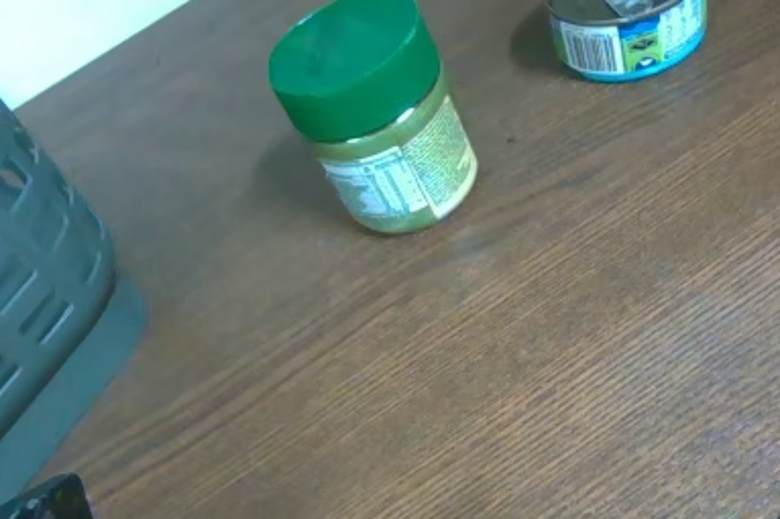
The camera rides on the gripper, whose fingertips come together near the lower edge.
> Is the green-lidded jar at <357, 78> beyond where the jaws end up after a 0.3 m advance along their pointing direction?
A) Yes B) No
B) No
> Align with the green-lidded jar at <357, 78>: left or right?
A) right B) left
B) left
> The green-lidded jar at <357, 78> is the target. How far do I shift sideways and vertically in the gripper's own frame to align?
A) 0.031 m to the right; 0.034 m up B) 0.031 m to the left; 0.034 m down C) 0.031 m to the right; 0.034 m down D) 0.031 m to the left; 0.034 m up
D) 0.031 m to the left; 0.034 m up
